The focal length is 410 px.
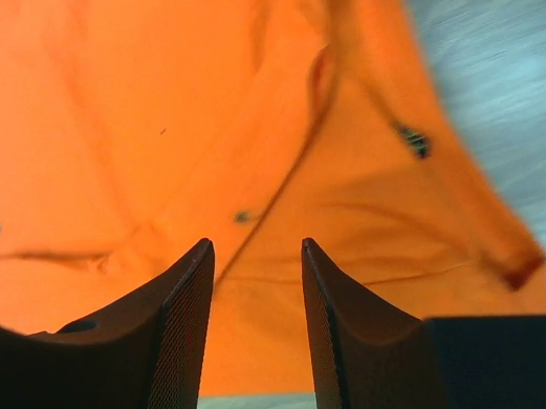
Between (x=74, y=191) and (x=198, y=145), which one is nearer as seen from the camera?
(x=198, y=145)

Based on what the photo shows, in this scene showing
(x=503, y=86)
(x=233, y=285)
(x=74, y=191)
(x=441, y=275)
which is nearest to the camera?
(x=503, y=86)

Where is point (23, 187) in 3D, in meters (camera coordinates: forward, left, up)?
(0.280, 0.172, 0.012)

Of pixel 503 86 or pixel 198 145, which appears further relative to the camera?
pixel 198 145

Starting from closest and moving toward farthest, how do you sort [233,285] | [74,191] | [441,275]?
[441,275], [233,285], [74,191]

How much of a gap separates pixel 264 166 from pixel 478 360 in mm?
188

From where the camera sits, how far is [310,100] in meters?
0.200

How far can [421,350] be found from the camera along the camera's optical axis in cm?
3.9

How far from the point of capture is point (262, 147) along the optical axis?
0.701 feet

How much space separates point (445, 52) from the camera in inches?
6.95

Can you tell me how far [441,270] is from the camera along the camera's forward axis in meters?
0.191

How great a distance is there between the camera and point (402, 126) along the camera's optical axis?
0.606 ft

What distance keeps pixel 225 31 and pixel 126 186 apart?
109 mm

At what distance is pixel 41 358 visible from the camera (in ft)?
0.147

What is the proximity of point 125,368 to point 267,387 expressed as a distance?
0.651 feet

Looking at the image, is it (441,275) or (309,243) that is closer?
(309,243)

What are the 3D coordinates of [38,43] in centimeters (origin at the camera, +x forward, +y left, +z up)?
(25.1, 14.7, 10.0)

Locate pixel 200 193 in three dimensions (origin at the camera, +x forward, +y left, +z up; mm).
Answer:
(232, 41, 6)

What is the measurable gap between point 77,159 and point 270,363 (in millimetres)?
173

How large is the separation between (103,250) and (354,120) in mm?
179

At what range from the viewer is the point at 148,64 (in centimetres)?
22.7

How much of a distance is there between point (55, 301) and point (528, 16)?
32.3cm

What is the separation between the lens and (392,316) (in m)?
0.079
